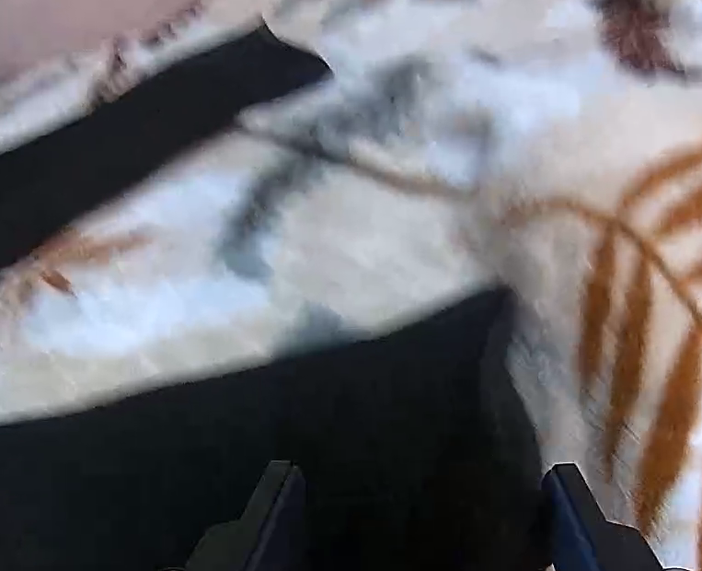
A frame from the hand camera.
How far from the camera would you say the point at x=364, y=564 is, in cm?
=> 13.7
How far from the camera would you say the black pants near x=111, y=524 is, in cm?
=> 16.0
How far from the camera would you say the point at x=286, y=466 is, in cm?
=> 11.2
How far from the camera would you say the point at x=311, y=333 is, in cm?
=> 21.1
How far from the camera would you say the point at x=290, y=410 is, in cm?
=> 16.9
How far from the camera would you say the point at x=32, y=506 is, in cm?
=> 17.0
